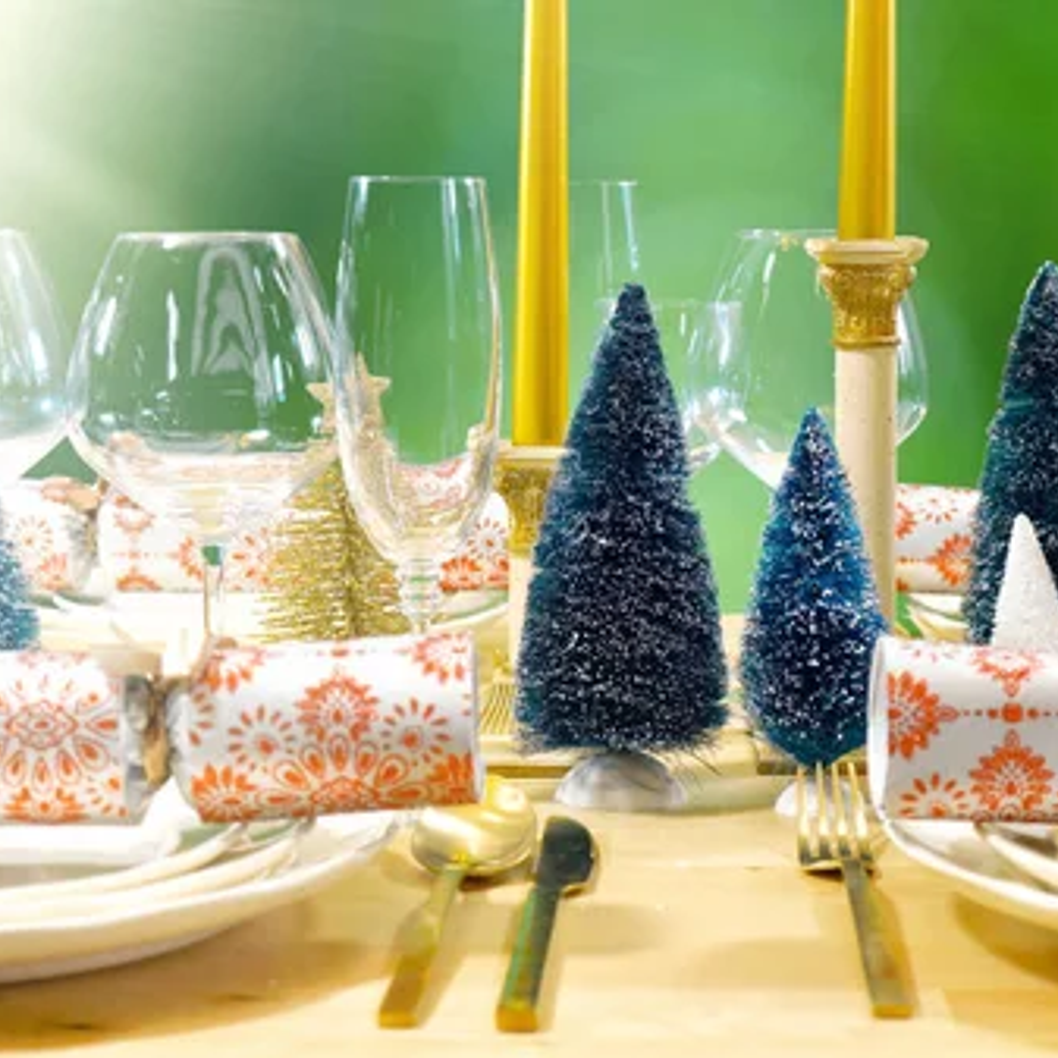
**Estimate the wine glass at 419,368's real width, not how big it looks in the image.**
Around 55 millimeters.

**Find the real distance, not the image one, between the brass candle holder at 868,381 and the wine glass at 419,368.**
Around 256 millimeters.

